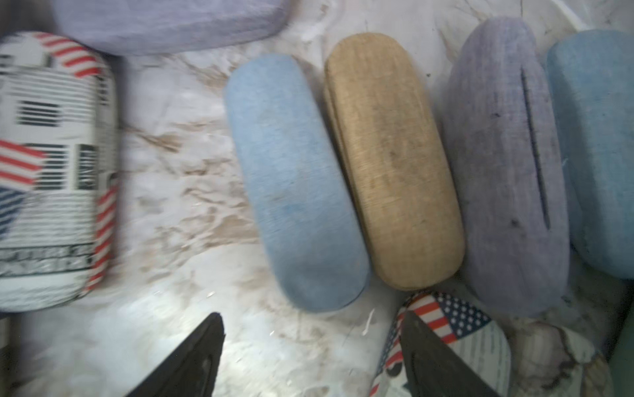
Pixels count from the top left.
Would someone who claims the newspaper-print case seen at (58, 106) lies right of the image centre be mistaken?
yes
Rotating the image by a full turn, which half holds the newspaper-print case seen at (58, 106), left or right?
left
